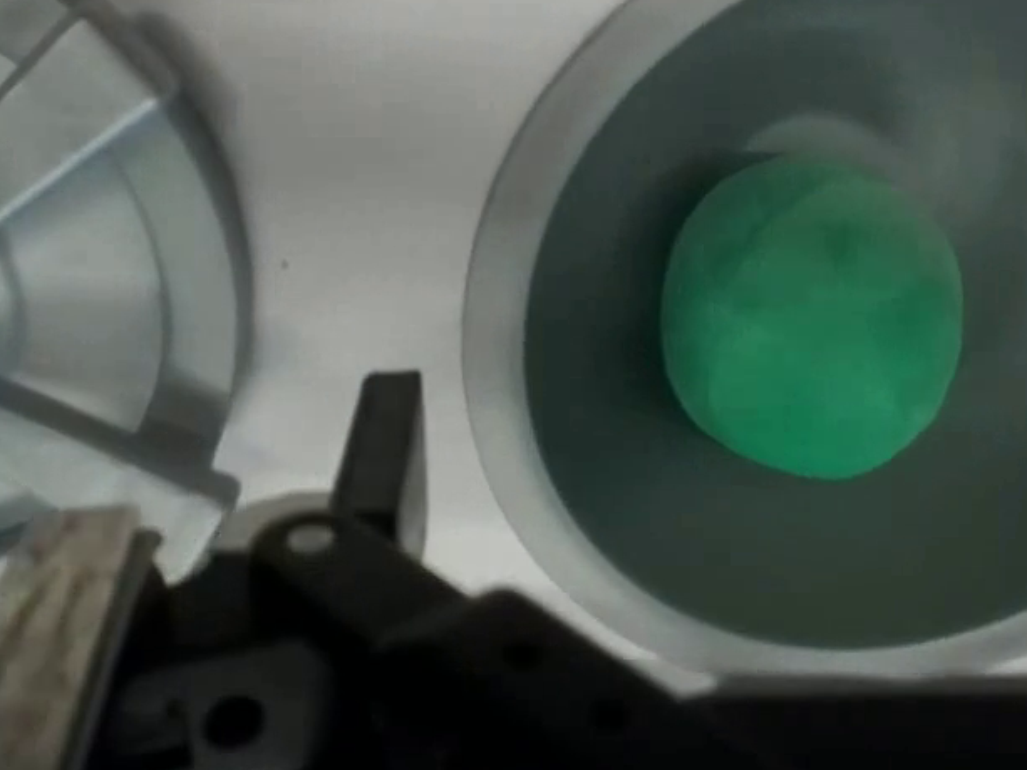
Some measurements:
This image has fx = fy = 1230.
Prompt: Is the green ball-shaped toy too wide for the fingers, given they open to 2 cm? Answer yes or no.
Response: Yes

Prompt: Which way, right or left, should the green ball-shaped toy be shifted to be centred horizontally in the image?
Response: left

